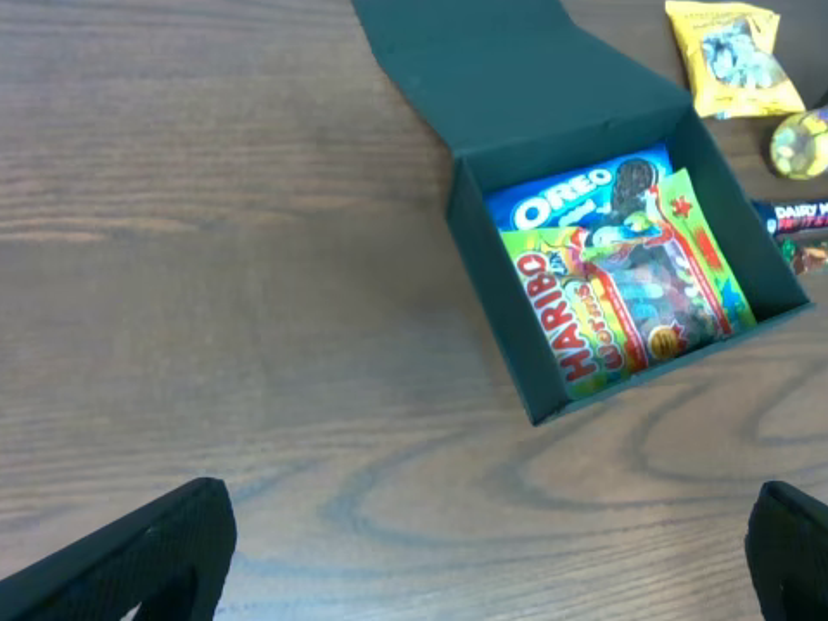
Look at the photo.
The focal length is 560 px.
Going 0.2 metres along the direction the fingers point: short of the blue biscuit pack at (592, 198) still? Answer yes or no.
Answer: Yes.
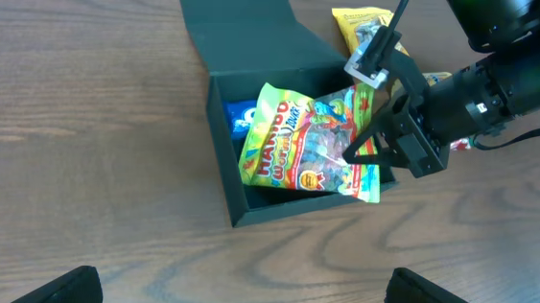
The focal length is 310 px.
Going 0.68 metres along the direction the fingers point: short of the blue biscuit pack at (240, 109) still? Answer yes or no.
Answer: No.
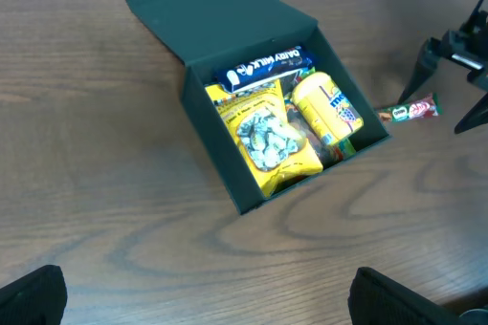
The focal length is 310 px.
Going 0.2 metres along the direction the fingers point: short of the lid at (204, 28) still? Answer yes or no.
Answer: Yes.
